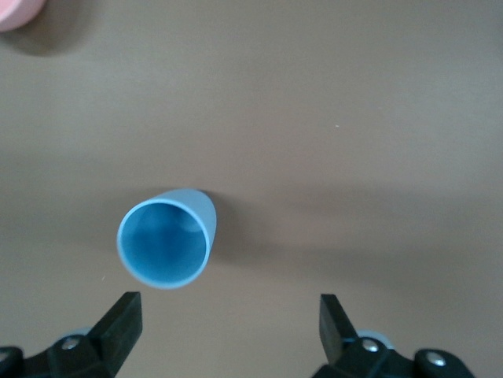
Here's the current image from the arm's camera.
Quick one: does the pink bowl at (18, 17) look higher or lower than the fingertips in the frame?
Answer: Higher
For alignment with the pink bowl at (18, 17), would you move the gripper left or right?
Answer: Left
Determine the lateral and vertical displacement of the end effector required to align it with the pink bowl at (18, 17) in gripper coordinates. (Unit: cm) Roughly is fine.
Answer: Left by 21 centimeters and up by 21 centimeters
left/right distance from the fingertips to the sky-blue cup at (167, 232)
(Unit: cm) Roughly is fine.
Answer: Left by 8 centimeters
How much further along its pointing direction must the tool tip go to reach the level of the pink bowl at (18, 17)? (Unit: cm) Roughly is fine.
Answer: About 15 centimeters
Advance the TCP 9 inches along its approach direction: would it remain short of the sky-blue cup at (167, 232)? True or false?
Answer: False
